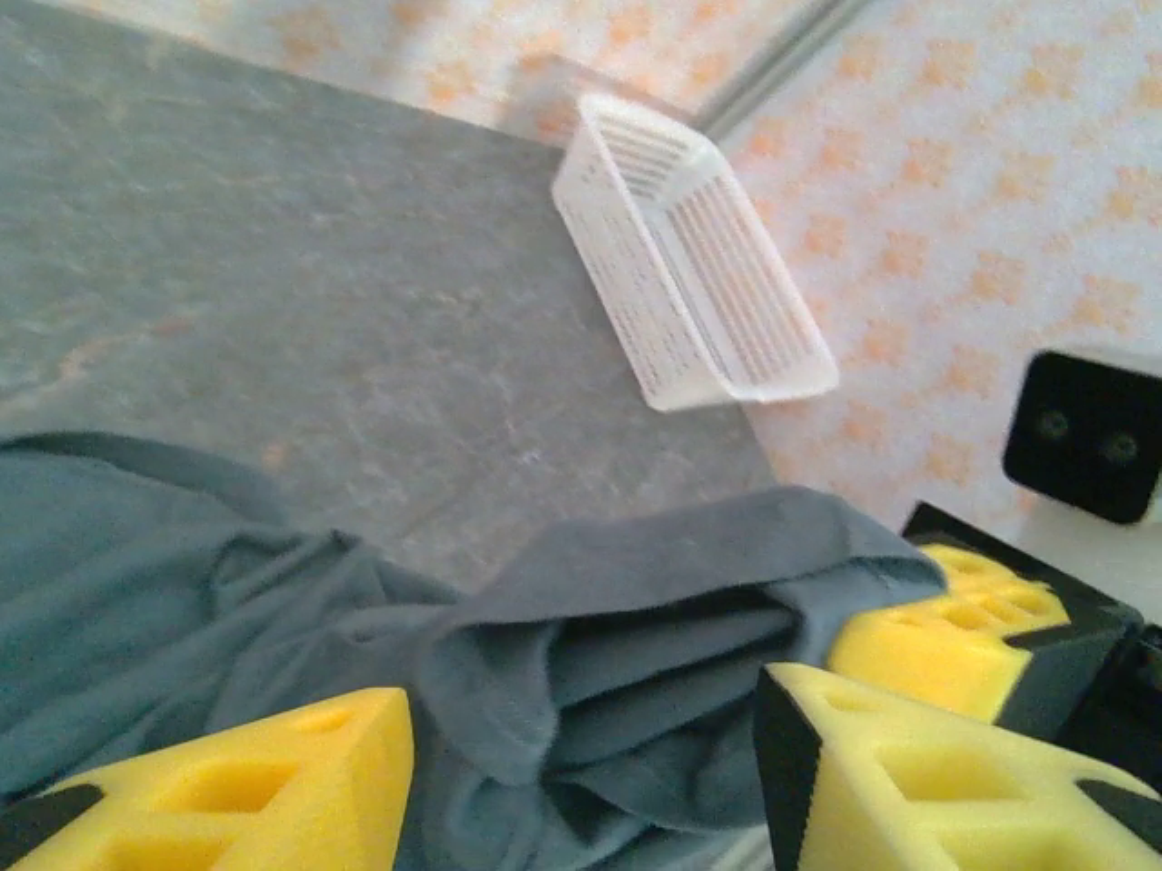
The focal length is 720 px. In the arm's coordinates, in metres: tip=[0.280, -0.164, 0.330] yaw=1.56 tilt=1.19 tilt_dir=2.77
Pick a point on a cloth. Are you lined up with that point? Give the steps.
Cloth: pixel (171, 616)
Spot straight below the gripper: (80, 850)
Error right in the picture ~ -0.005 m (measured parallel to the ground, though from here the point appears right of the landing spot)
Error up in the picture ~ 0.086 m
Picture right, in the arm's axes = (cos(yaw), sin(yaw)) = (cos(1.56), sin(1.56)) = (0.011, 1.000)
Picture up, in the arm's axes = (-sin(yaw), cos(yaw)) = (-1.000, 0.011)
Move = error right * picture right + error up * picture up = -0.005 * (0.011, 1.000) + 0.086 * (-1.000, 0.011) = (-0.086, -0.004) m
New position = tip + move = (0.280, -0.164) + (-0.086, -0.004) = (0.194, -0.168) m
Length of the move = sqrt((-0.086)**2 + (-0.004)**2) = 0.086 m
Lined up (within 0.02 m)? 0.086 >= 0.02, so no
